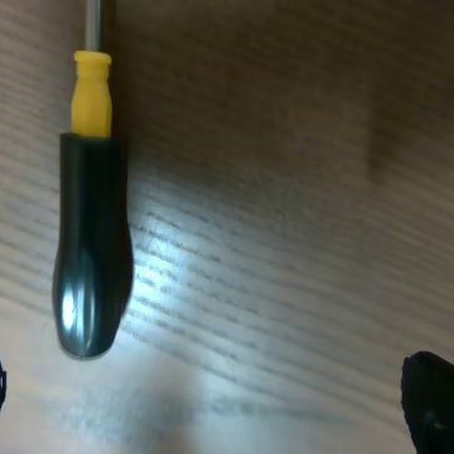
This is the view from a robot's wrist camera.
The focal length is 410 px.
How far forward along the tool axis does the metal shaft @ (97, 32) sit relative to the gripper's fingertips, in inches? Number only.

2.6

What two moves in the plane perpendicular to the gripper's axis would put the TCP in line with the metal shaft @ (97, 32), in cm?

3.1 left, 7.1 up

